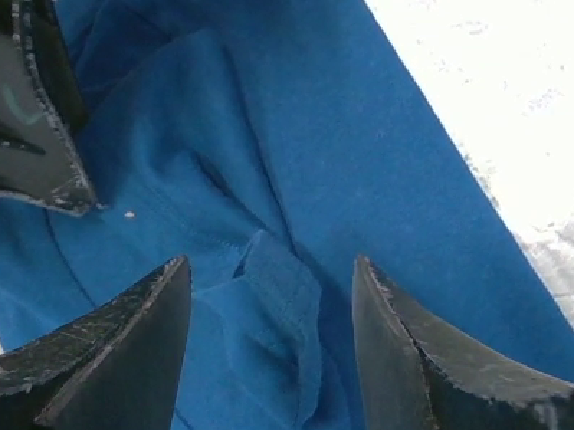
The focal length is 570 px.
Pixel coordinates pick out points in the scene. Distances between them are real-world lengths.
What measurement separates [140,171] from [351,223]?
8.5 cm

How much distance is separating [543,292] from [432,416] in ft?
0.506

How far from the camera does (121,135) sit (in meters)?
0.226

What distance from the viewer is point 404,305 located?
0.110 m

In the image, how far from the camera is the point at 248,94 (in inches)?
9.13

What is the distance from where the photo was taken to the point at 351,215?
218 millimetres

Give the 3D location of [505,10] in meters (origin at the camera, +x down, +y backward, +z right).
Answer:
(-0.077, -0.209, 0.082)

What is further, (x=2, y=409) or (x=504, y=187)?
(x=504, y=187)

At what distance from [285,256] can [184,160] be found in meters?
0.066

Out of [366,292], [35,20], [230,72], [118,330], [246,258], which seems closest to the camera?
[118,330]

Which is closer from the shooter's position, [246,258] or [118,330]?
[118,330]

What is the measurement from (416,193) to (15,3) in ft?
0.478

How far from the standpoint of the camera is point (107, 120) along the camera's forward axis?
228 mm

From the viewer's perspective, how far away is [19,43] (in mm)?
166

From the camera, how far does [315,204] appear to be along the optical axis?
22.2 centimetres

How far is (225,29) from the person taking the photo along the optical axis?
9.22 inches

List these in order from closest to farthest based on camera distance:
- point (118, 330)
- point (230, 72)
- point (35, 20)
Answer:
point (118, 330), point (35, 20), point (230, 72)

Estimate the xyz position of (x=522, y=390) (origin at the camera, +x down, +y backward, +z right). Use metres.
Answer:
(0.021, -0.067, 0.028)

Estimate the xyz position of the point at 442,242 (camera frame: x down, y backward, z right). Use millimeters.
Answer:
(10, -209, 58)

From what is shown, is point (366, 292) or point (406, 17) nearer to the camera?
point (366, 292)

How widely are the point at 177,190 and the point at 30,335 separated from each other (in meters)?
0.094

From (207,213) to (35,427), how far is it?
0.158m

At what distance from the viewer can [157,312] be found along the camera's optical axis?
11.5 cm
